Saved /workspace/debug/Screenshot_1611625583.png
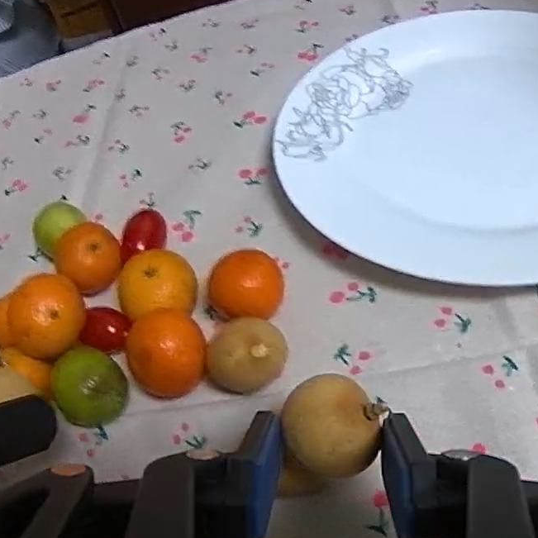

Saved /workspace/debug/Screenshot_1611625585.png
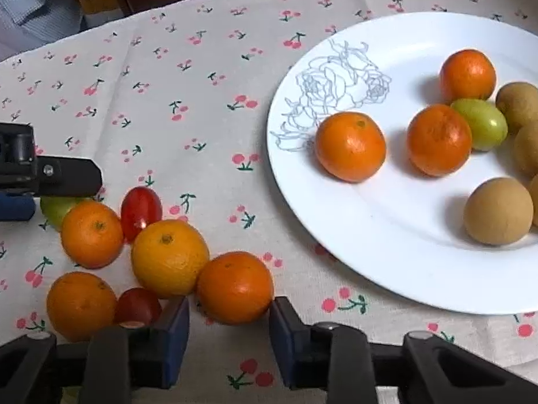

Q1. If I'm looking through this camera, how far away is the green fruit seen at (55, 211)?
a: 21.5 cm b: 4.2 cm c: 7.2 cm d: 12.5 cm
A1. a

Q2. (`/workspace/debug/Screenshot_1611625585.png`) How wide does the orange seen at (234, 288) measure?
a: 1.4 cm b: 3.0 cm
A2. b

